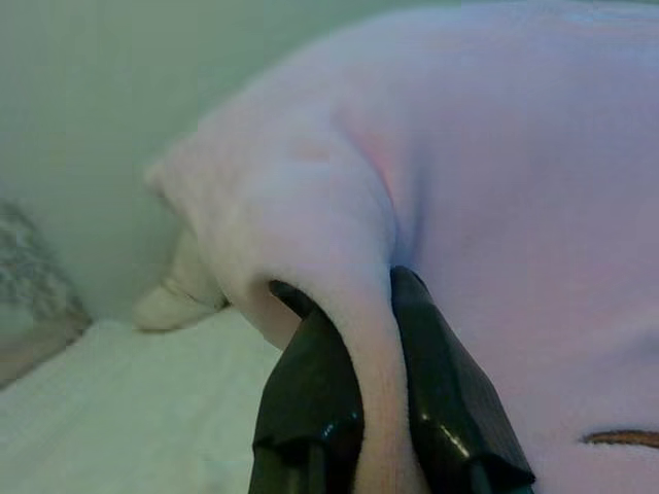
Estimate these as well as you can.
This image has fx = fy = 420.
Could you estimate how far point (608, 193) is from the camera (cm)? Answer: Looks like 11.4 centimetres.
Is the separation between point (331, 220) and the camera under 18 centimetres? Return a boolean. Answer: true
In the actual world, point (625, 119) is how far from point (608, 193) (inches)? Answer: About 1.0 inches, straight-line.
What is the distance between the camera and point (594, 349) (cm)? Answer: About 9.2 centimetres.
